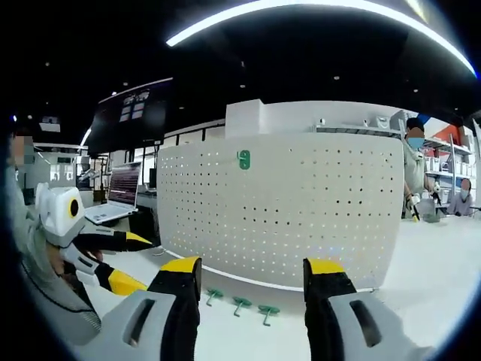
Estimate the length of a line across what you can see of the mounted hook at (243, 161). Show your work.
Physical span ≈ 4.5 cm
Edge pixels: (243, 150), (243, 169)
Span in pixels = 169 − 150 = 19 px
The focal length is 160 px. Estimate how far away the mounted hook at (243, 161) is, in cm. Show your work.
Distance = focal length × physical span ÷ span in pixels = 160 × 4.5 ÷ 19 = 37.9 cm
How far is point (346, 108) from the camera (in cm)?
223.0
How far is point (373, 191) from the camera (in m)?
0.25
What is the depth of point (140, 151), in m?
4.93
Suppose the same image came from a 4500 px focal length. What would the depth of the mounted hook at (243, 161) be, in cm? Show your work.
Distance = focal length × physical span ÷ span in pixels = 4500 × 4.5 ÷ 19 = 1065.8 cm
